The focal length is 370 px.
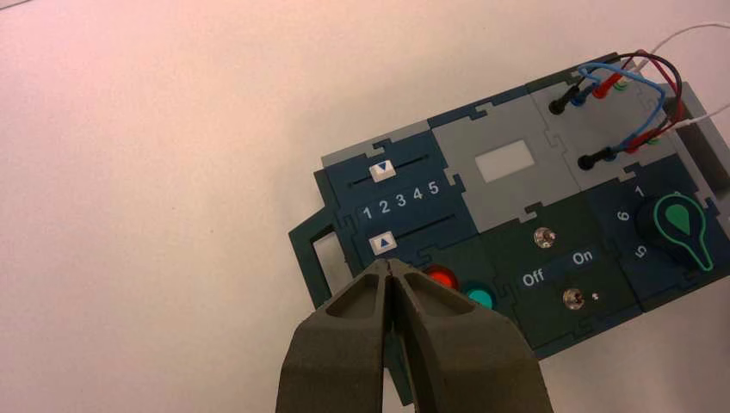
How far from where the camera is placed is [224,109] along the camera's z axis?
0.357 m

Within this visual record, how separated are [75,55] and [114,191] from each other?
0.149 meters

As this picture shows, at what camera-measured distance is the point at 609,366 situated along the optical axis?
36.7 cm

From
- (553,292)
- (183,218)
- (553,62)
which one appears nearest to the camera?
(553,292)

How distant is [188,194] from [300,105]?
0.133 m

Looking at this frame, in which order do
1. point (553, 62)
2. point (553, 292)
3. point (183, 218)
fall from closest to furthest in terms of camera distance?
point (553, 292) → point (183, 218) → point (553, 62)

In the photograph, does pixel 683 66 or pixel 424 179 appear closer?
pixel 424 179

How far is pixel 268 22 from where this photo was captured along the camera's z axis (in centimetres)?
37.7

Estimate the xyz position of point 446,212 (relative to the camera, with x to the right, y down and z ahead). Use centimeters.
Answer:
(6.8, 0.2, 30.8)

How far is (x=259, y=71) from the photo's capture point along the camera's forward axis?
0.366m

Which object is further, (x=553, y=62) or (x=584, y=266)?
(x=553, y=62)

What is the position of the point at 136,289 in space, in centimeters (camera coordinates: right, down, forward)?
(-19.7, 6.9, 32.1)

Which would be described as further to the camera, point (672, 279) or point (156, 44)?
point (156, 44)

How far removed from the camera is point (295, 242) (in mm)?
312

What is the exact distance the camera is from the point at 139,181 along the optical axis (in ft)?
1.114

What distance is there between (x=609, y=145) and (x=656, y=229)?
0.265 ft

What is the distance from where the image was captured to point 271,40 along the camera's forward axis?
37.3 cm

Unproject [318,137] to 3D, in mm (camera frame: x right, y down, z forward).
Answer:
(-43, -69, 355)

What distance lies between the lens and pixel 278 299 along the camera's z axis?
0.326 metres

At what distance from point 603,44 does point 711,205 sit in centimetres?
19.1

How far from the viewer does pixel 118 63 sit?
0.363 m

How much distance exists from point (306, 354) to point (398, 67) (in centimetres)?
34.7

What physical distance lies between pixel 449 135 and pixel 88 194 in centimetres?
32.8
